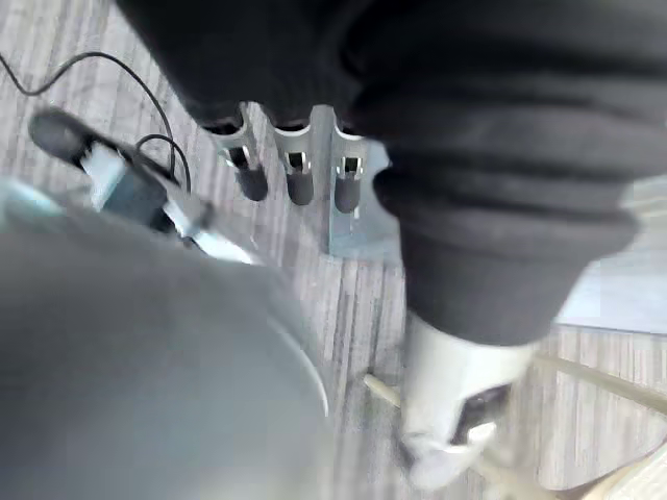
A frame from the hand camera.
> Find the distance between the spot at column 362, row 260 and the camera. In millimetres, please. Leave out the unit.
705
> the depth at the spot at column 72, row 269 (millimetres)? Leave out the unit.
92
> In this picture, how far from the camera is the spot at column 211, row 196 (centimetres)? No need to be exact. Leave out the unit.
59
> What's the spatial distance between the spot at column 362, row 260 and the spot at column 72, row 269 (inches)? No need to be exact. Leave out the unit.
25
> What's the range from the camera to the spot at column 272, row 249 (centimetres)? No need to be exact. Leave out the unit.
63
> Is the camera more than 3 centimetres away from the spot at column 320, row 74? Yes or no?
yes
